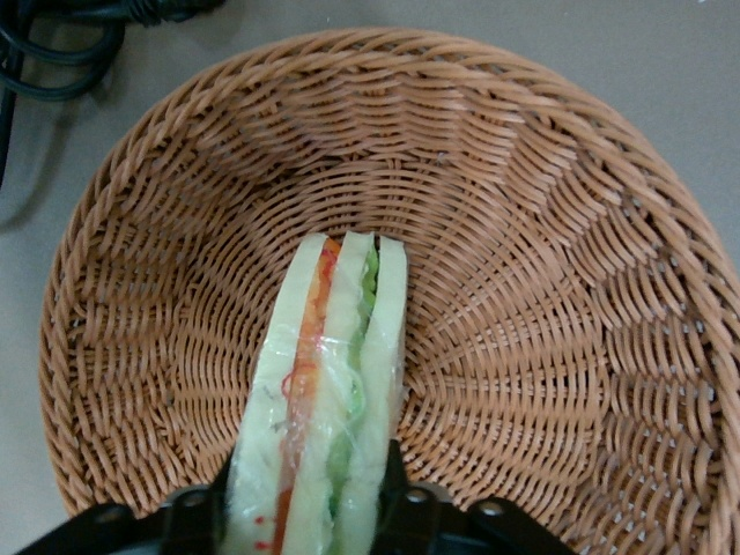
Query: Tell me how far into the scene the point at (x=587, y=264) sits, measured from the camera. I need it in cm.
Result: 18.7 cm
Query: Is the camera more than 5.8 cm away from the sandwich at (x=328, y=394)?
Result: yes
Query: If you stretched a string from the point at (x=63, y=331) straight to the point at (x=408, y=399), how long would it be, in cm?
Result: 16.0 cm
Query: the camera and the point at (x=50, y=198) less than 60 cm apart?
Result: yes
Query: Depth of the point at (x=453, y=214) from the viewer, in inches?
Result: 8.0 in
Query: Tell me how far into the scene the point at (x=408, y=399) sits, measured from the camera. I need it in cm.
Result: 21.5 cm
